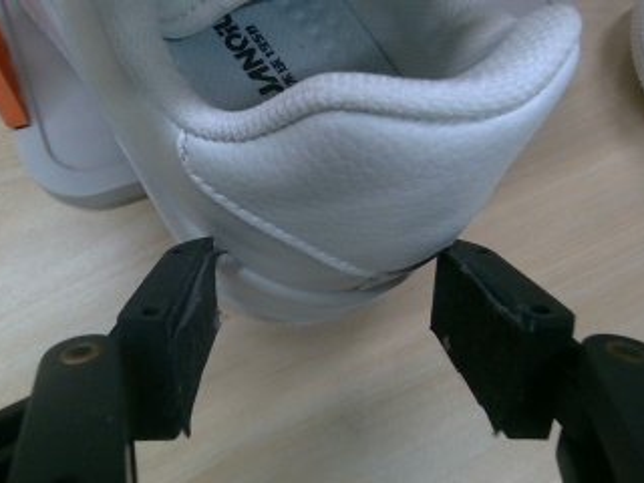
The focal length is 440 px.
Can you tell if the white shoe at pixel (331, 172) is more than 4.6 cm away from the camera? yes
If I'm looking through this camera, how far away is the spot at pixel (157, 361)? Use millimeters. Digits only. 66
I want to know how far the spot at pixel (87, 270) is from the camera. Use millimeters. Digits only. 147
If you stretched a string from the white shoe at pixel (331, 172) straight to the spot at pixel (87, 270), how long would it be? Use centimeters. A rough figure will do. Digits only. 11
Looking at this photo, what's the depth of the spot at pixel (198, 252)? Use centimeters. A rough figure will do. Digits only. 9
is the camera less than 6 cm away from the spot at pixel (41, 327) no
